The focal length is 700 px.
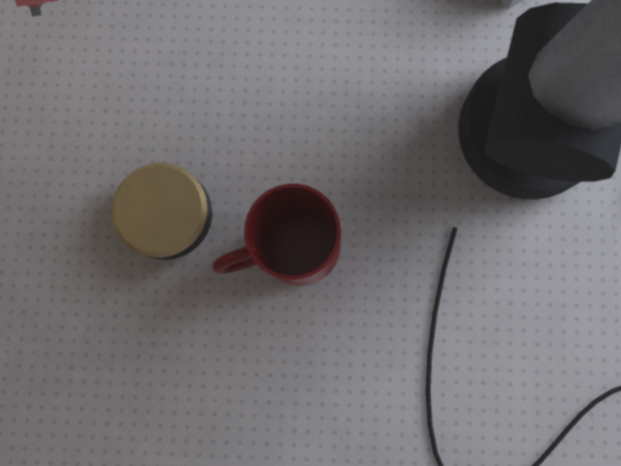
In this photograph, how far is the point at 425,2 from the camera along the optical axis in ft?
2.18

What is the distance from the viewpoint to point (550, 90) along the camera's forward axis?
1.563 ft

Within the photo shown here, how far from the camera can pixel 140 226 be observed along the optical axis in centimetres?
61.4

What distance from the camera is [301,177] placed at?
2.130 ft

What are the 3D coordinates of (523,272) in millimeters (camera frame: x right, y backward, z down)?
(195, -630, 36)

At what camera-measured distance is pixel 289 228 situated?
25.19 inches

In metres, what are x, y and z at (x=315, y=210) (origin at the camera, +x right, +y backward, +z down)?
(0.005, -0.629, -0.021)

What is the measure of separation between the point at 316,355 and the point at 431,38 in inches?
12.52

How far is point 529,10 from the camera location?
52.9 centimetres

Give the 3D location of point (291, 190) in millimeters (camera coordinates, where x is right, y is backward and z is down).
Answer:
(-15, -549, -33)

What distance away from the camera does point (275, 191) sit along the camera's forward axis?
53.8 cm

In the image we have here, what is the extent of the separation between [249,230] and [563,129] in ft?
0.80

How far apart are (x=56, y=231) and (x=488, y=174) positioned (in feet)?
1.31

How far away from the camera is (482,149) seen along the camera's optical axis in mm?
610

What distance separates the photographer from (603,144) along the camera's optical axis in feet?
1.62
